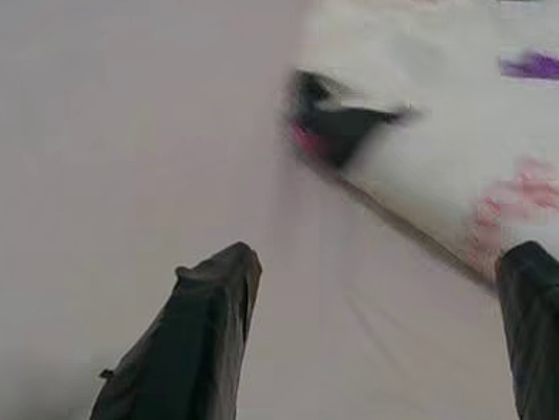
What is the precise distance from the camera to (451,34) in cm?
57.7

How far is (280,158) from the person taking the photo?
1.799 feet

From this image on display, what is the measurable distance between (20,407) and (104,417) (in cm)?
39.3

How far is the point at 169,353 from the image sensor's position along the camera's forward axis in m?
0.073

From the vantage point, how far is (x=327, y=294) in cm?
44.7

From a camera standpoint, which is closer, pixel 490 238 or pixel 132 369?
pixel 132 369

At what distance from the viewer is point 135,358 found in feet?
0.246

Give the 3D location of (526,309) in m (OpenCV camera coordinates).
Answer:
(0.039, 0.016, 0.089)

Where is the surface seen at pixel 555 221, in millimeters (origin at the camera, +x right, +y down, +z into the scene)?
(179, 7, 362)

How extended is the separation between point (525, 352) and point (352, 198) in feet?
1.379

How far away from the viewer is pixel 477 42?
57.1 cm

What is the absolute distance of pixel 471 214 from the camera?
0.404 metres

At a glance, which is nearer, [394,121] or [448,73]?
[394,121]

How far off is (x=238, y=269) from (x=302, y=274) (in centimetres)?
37.1

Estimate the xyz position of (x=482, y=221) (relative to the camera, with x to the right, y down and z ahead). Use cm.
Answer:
(14.3, 0.8, 39.8)

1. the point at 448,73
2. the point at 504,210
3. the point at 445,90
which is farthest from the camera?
the point at 448,73

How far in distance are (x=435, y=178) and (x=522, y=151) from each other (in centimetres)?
6.4

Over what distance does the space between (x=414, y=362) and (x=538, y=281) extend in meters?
0.336

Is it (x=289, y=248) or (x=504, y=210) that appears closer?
(x=504, y=210)

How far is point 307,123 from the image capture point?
50.8 centimetres

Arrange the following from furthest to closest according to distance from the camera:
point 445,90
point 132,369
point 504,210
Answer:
1. point 445,90
2. point 504,210
3. point 132,369

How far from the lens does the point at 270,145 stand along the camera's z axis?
22.04 inches

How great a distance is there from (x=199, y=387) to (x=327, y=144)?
0.439 meters
